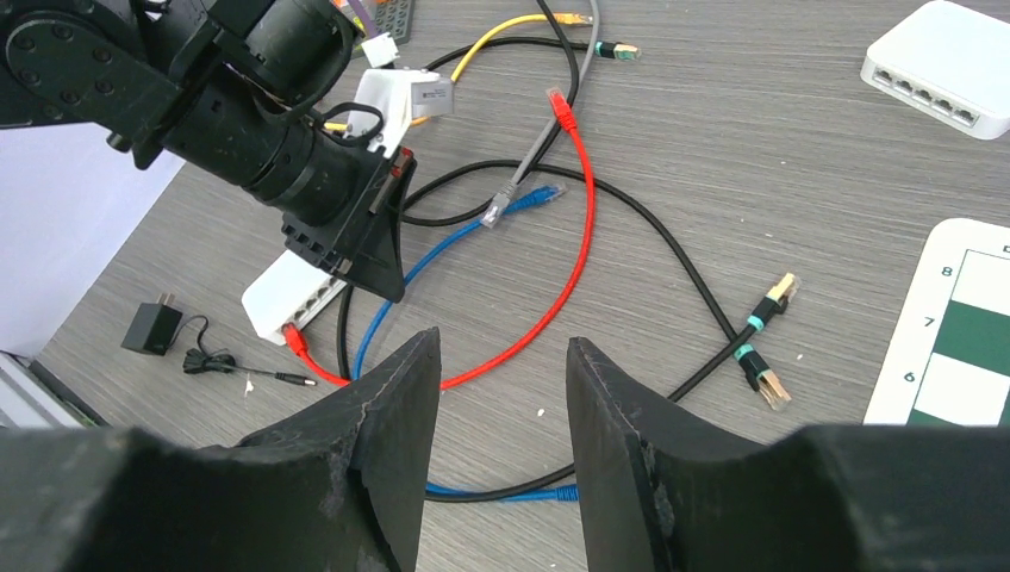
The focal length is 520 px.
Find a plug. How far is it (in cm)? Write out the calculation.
Location: (156, 318)
Edges: (135, 315), (174, 333)
Apparent size = √((174 - 135)² + (333 - 315)²) = 43 px
Real size ≈ 4.1 cm
Distance = focal length × real size / apparent size = 520 × 4.1 / 43 = 49.6 cm
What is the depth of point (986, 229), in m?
0.322
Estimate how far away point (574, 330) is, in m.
0.386
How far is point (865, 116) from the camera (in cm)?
38.2
